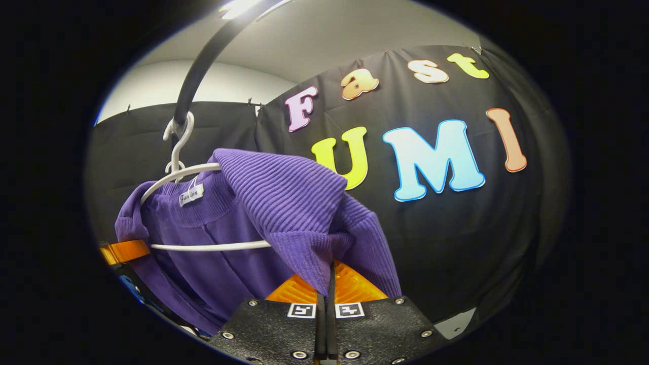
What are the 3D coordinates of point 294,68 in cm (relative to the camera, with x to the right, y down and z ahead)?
(-49.3, -207.8, 183.0)

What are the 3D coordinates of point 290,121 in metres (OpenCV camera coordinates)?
(-0.243, -0.495, 0.998)

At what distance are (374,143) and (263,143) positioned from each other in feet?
2.775

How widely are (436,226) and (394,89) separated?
678 millimetres

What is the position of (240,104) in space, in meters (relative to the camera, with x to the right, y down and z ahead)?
(-0.771, -0.842, 1.133)

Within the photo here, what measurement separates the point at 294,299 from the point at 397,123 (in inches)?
27.02

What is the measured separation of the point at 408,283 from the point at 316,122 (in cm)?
99.6

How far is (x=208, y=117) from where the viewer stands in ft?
3.221

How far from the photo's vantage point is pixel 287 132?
101.4 centimetres

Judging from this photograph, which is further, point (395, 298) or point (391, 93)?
point (391, 93)

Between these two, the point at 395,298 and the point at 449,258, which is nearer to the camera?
the point at 395,298

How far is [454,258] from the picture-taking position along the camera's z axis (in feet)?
1.251

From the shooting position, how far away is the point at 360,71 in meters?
0.681

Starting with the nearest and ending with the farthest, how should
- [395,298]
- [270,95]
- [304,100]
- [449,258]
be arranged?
[395,298]
[449,258]
[304,100]
[270,95]

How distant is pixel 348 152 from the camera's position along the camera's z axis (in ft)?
2.324

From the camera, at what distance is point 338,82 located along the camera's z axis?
0.774m

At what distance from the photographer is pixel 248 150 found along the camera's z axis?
116.0cm

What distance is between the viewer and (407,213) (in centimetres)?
51.2

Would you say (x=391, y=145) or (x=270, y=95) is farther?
(x=270, y=95)

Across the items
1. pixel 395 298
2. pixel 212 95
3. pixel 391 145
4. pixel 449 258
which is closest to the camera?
pixel 395 298

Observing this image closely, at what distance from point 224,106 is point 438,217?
5.465 ft

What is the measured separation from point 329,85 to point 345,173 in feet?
2.101

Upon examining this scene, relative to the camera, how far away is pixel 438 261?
1.352ft
